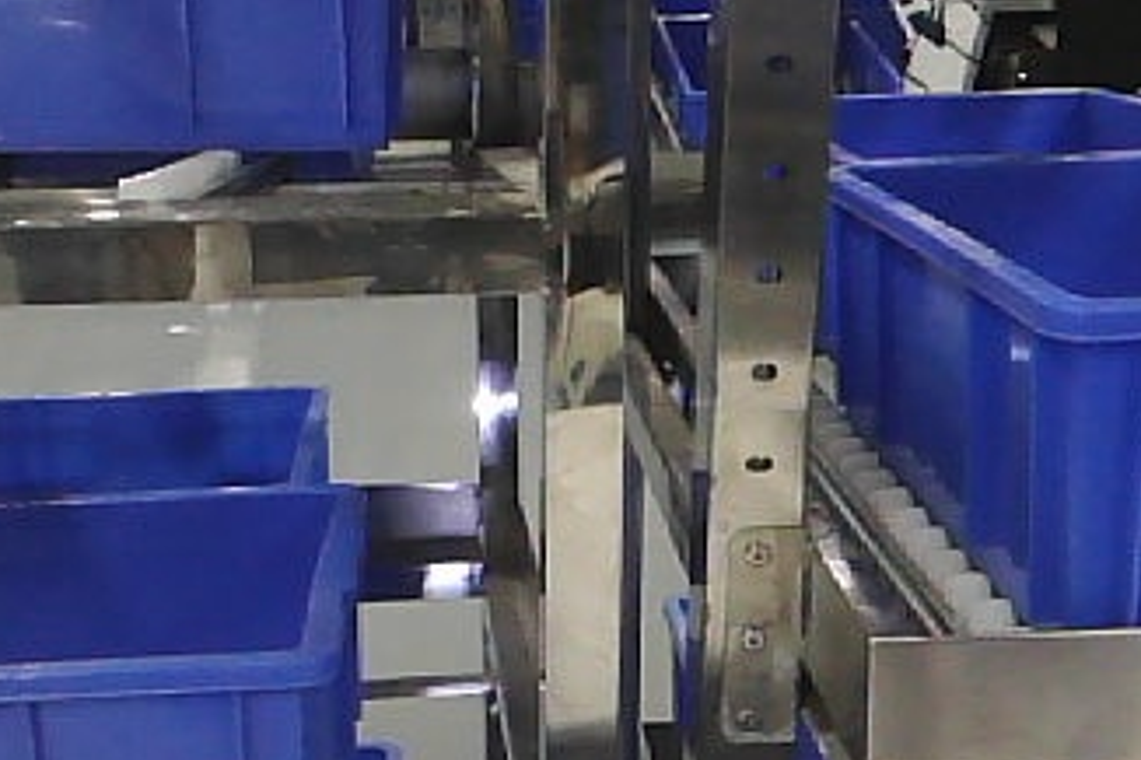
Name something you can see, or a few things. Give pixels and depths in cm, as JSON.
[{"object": "blue bin", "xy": [99, 443], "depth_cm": 157.1}]
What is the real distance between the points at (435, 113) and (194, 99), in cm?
38.4
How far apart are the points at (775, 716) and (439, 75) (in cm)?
76.2
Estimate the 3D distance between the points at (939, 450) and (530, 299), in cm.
29.2
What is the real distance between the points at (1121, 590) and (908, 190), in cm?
45.5
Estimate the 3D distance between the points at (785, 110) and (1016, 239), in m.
0.436
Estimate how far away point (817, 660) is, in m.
0.895
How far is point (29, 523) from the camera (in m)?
1.148
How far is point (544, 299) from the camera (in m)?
0.770
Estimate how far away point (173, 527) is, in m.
1.154
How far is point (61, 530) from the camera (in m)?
1.148
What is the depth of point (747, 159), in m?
0.785
